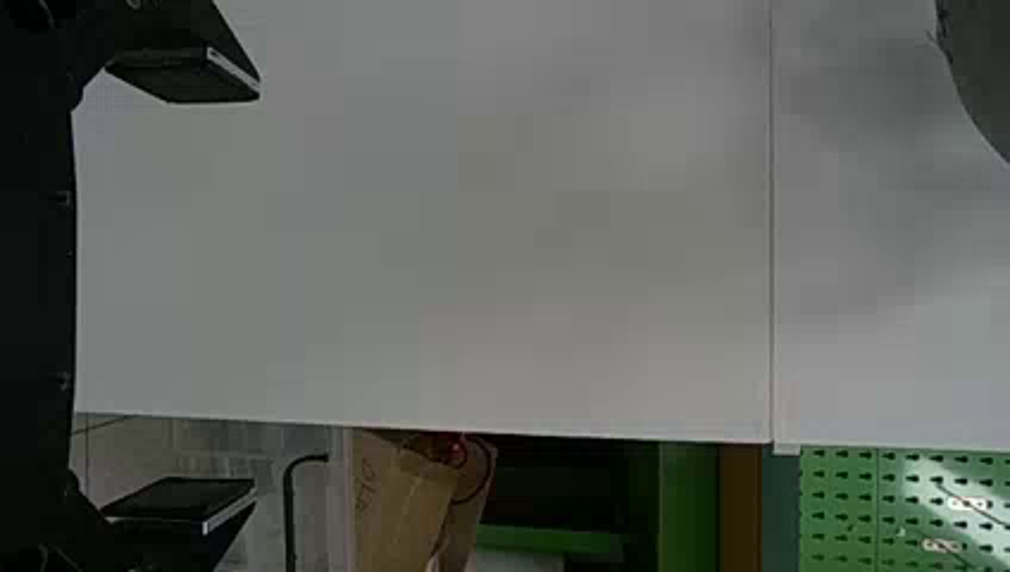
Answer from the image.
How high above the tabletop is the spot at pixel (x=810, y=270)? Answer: About 0 cm.
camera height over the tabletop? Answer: About 42 cm.
